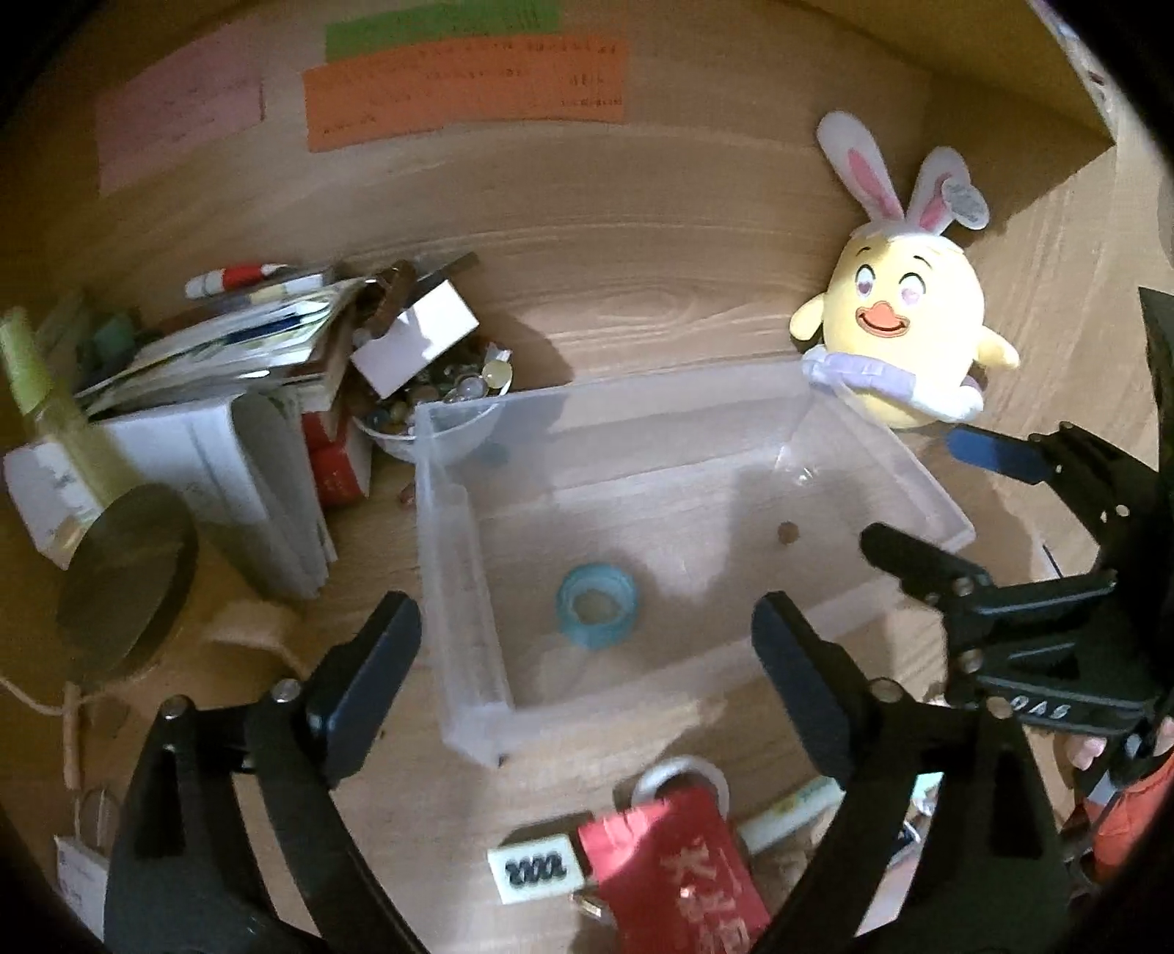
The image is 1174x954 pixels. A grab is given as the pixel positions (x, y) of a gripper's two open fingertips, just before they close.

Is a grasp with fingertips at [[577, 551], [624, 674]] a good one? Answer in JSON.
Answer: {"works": true}

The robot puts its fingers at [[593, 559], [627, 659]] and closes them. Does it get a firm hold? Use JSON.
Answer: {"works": true}

